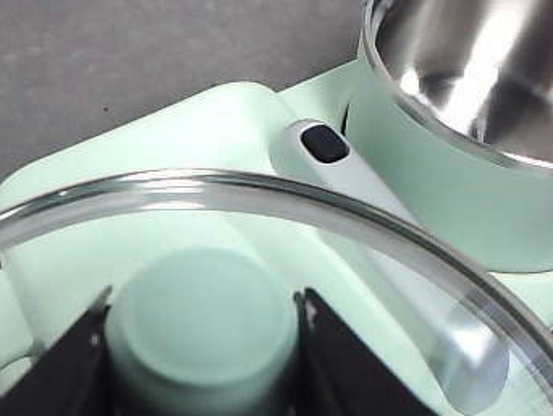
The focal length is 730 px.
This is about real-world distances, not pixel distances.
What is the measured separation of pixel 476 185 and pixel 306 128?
7.7cm

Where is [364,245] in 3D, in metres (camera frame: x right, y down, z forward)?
(0.021, 0.009, 0.183)

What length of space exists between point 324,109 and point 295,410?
333 millimetres

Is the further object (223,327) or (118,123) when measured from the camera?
(118,123)

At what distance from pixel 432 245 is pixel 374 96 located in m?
0.178

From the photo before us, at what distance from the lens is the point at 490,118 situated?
0.439 meters

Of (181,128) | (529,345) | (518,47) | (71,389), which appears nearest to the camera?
(71,389)

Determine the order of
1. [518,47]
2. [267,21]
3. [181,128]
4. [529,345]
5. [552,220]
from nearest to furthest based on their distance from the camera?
[529,345]
[552,220]
[181,128]
[518,47]
[267,21]

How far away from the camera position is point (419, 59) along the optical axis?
0.420 metres

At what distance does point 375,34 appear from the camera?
36.0cm

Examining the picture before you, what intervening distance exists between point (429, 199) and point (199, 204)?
0.191 m

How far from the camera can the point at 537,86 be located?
433 millimetres

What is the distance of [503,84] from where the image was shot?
43.8 cm

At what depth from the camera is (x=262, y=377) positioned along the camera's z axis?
0.342 ft

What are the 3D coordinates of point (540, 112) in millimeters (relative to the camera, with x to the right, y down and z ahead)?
(150, -55, 435)

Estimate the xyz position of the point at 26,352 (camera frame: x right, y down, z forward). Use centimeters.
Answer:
(-7.9, 4.6, 23.1)

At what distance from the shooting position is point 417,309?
0.623 feet

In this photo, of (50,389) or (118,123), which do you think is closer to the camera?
(50,389)

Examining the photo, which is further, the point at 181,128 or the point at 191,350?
the point at 181,128

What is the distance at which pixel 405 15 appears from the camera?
15.31 inches

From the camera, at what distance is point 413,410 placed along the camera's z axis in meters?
0.087

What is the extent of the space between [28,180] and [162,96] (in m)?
0.171

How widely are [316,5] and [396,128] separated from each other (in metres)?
0.261
